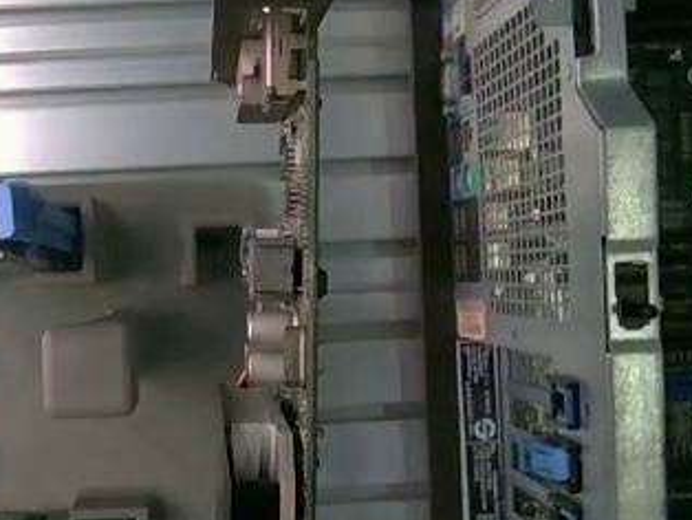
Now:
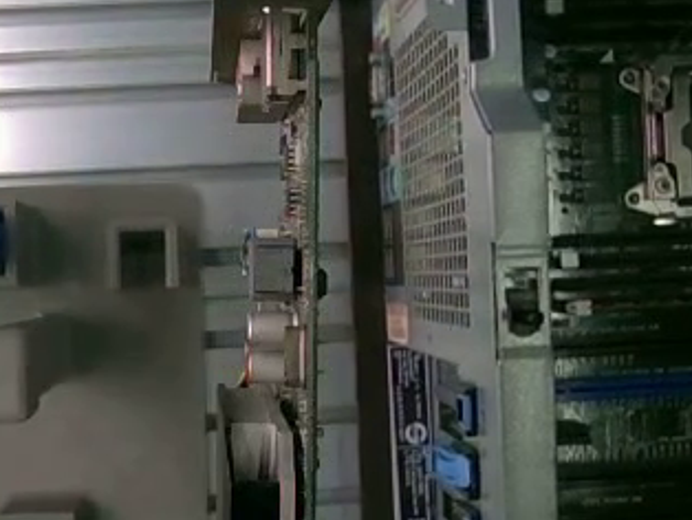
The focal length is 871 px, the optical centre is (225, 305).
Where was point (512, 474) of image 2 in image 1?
[621, 467]
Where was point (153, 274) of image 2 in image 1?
[225, 270]
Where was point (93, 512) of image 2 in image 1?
[162, 509]
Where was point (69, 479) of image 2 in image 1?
[136, 475]
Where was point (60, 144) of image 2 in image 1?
[129, 140]
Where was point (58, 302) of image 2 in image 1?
[127, 299]
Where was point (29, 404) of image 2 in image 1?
[132, 398]
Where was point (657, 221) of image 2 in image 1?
out of view
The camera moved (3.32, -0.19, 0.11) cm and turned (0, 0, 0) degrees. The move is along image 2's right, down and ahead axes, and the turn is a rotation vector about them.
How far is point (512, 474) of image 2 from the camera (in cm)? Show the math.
Same point in image 1: (621, 467)
Lens distortion: small
Corrected for the turn = (621, 467) rotated by (0, 0, 0) degrees = (621, 467)
Parallax in x = 621 − 512 = 109 px
Pixels from centre = 621 − 225 = 396 px
Depth = (focal length × move right − pixels from centre × move ahead) / parallax = (871 × 3.32 − 396 × 0.11) / 109 = (2891.72 − 43.56) / 109 = 2848.16 / 109 = 26.1 cm
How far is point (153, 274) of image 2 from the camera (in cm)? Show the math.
Same point in image 1: (225, 270)
Lens distortion: small
Corrected for the turn = (225, 270) rotated by (0, 0, 0) degrees = (225, 270)
Parallax in x = 225 − 153 = 72 px
Pixels from centre = 225 − 225 = 0 px
Depth = (focal length × move right − pixels from centre × move ahead) / parallax = (871 × 3.32 − 0 × 0.11) / 72 = (2891.72 − 0) / 72 = 2891.72 / 72 = 40.2 cm
